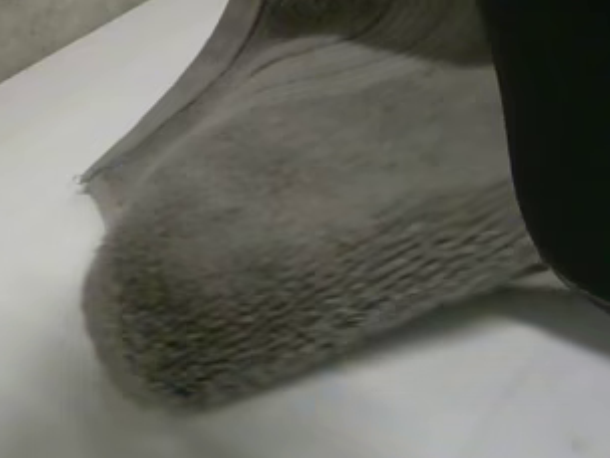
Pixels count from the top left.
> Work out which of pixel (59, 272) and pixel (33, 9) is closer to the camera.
I'd say pixel (59, 272).
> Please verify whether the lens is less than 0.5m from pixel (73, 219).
Yes
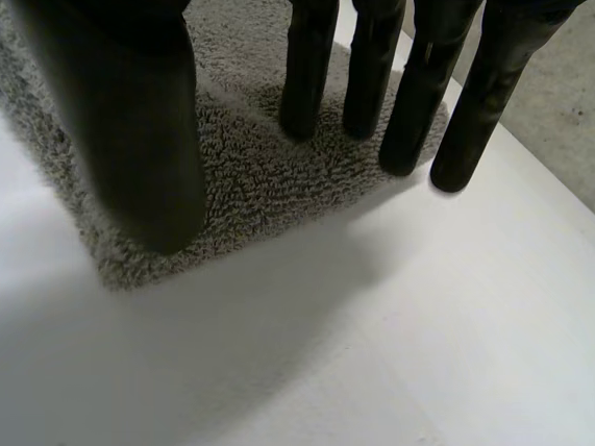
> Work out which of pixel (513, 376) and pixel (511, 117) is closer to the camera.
I'd say pixel (513, 376).
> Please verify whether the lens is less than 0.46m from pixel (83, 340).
Yes
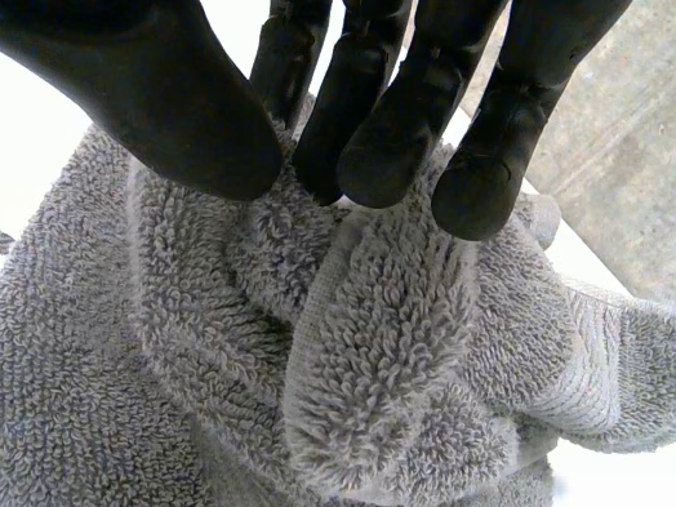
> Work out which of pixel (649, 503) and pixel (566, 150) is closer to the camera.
I'd say pixel (649, 503).
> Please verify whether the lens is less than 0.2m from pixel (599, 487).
No
